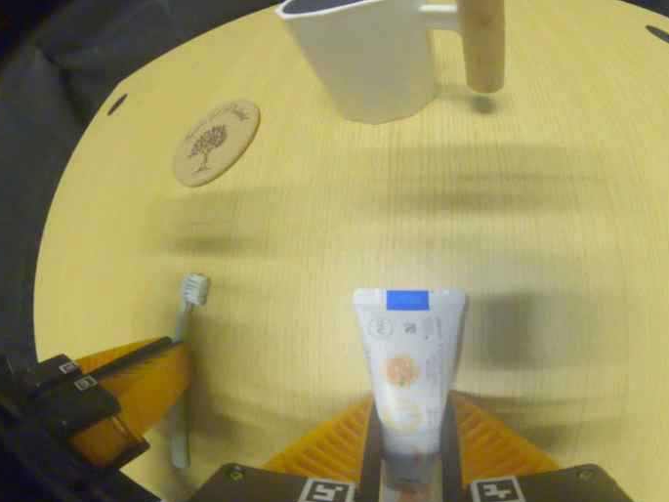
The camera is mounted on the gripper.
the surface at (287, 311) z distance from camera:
0.190 m.
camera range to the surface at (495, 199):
0.165 m.
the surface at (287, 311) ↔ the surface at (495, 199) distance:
0.143 m.
